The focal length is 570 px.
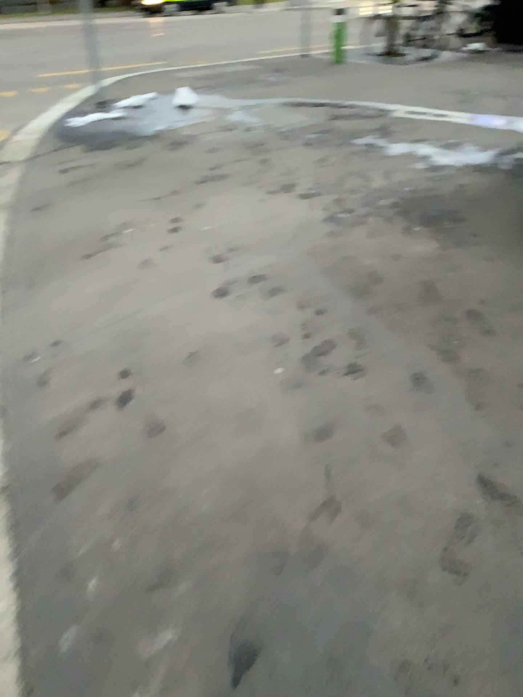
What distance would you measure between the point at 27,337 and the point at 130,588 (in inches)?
54.8

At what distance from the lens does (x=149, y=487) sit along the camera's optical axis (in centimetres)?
177

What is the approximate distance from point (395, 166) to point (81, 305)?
297cm

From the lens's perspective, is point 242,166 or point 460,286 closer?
point 460,286

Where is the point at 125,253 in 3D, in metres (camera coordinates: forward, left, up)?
(3.23, 0.76, 0.49)

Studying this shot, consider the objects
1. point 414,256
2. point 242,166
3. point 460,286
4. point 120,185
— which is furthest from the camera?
point 242,166

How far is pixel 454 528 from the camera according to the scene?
161 centimetres

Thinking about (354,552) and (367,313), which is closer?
(354,552)

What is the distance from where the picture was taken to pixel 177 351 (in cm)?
238

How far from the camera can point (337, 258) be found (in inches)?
124

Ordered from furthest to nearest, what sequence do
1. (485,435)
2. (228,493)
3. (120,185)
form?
(120,185) > (485,435) > (228,493)

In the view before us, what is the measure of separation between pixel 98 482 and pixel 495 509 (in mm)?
1192

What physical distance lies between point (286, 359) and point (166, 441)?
0.63 meters

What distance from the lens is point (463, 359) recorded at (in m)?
2.31

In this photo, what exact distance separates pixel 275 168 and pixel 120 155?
4.48ft

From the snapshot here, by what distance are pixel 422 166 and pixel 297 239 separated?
1839mm

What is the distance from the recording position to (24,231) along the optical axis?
3.54 meters

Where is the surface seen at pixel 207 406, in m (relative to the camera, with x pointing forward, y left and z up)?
(2.09, 0.19, -0.24)

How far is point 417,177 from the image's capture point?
4.37 metres

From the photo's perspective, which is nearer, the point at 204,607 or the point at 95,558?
the point at 204,607

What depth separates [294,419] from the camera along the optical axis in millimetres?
2027

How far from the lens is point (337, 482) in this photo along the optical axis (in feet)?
5.83

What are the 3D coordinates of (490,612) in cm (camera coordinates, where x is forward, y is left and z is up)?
(140, -56, -66)
